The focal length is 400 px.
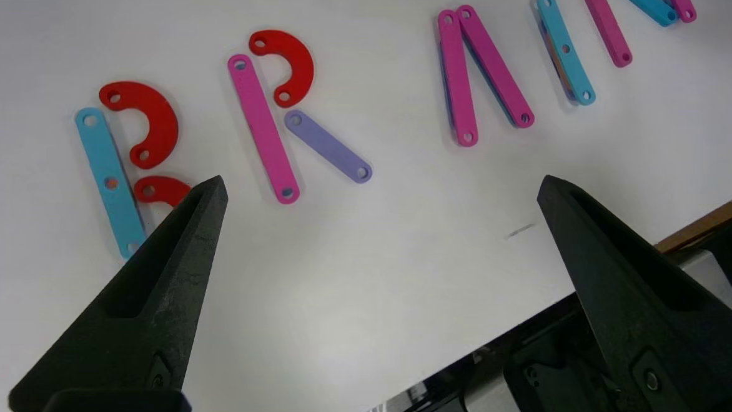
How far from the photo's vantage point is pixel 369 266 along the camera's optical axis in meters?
0.341

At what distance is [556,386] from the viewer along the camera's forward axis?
429mm

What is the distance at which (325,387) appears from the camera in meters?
0.320

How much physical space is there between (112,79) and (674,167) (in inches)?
21.11

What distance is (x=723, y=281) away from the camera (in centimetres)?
45.6

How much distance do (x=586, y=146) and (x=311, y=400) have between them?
0.346 metres

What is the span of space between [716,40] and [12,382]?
2.393ft

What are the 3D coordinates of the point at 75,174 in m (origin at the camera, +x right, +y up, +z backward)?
(-0.223, 0.025, -0.300)

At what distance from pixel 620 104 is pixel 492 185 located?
0.173 m

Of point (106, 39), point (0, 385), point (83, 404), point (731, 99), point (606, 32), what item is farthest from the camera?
point (731, 99)

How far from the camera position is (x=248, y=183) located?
1.075 feet

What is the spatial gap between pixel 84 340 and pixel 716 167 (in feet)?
1.831

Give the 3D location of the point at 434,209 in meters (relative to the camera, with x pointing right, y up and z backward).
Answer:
(0.060, -0.003, -0.360)

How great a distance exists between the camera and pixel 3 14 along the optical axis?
0.305 meters

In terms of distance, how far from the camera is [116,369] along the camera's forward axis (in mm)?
67

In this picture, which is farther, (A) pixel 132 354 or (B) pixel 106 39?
(B) pixel 106 39

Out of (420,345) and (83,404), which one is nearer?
(83,404)

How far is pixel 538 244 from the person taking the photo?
0.377 metres

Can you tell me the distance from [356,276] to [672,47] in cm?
42.2

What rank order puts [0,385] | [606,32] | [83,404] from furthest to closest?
[606,32]
[0,385]
[83,404]

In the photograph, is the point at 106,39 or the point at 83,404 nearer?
the point at 83,404

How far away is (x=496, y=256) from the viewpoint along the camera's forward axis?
366mm

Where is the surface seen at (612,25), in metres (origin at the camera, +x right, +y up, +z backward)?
(0.253, 0.185, -0.418)
